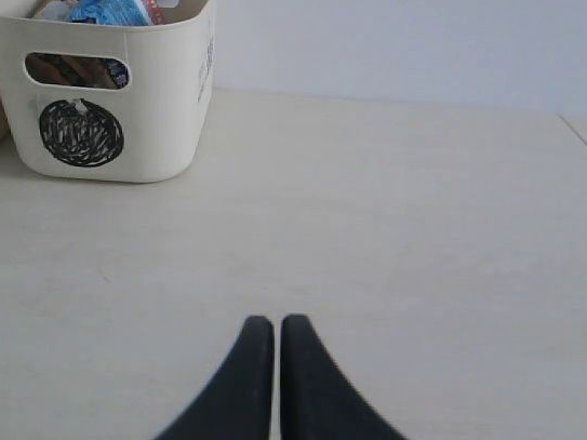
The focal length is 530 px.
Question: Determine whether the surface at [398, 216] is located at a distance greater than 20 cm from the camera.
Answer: Yes

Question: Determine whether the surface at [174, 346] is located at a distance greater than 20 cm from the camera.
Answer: Yes

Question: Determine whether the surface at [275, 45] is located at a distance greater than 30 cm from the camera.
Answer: Yes

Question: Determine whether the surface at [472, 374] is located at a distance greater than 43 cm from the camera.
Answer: No

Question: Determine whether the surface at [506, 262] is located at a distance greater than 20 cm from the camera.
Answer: Yes

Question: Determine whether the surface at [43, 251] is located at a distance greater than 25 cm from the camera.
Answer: Yes

